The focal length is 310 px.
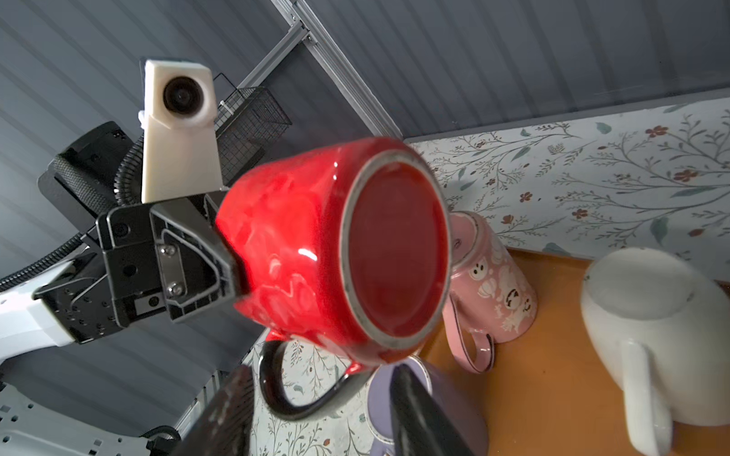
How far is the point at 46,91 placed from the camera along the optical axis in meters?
0.480

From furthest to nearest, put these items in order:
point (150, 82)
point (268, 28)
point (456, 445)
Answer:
1. point (268, 28)
2. point (150, 82)
3. point (456, 445)

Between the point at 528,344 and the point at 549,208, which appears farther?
the point at 549,208

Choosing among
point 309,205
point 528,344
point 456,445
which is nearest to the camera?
point 456,445

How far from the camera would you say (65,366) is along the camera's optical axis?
0.549m

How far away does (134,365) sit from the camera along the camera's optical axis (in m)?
0.614

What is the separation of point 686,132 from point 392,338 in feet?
1.509

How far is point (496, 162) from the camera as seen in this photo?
54.7 cm

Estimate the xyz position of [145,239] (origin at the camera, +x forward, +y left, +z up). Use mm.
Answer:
(145, 114, -6)

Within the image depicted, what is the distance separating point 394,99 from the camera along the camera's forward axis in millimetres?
761

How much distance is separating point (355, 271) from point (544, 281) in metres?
0.346

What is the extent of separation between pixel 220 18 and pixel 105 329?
0.666 m

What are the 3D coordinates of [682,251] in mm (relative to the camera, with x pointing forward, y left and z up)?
(319, -282, -18)

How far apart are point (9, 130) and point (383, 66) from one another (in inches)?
29.36

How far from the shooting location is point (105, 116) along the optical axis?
53.4cm

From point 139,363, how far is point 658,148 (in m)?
0.923

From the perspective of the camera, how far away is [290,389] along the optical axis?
51.8cm

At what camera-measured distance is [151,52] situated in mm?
561

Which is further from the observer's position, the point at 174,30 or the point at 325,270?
the point at 174,30

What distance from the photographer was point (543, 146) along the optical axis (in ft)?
1.640

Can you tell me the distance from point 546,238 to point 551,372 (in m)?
0.152

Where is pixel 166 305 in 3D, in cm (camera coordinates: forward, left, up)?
(14.5, 10.1, -3.7)

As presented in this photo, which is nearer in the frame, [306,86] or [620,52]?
[620,52]
